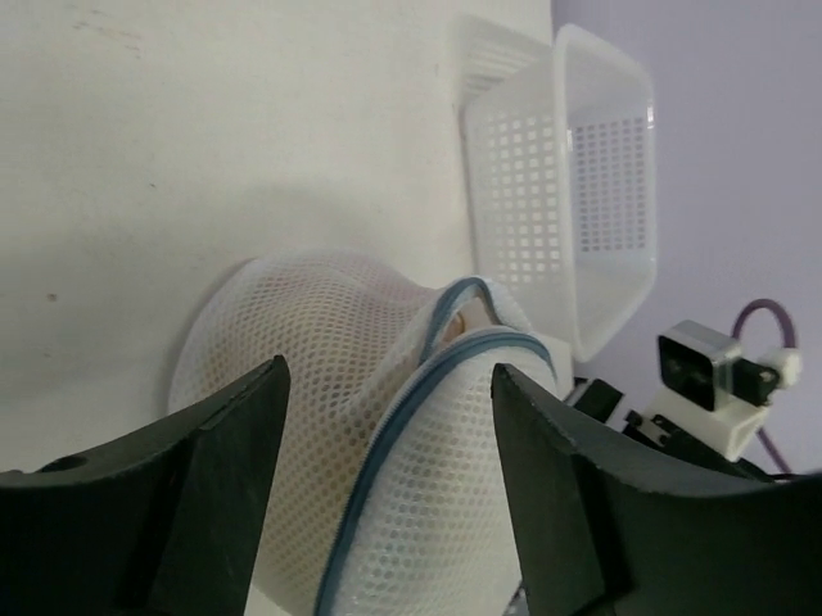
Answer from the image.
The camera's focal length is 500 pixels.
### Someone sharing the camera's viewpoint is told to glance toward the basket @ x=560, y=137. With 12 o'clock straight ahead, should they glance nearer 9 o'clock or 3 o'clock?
3 o'clock

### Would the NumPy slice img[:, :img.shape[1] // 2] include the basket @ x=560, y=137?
no

